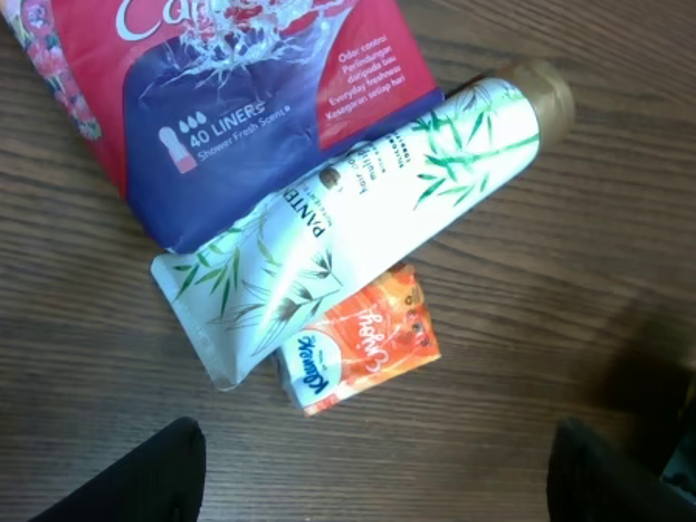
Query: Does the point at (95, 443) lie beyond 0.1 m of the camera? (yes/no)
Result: yes
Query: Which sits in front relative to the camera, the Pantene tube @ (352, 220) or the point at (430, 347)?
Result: the Pantene tube @ (352, 220)
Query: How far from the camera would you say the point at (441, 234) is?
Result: approx. 28 cm
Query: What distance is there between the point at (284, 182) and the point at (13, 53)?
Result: approx. 12 cm
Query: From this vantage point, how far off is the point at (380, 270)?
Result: approx. 23 cm
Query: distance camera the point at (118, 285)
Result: approx. 23 cm
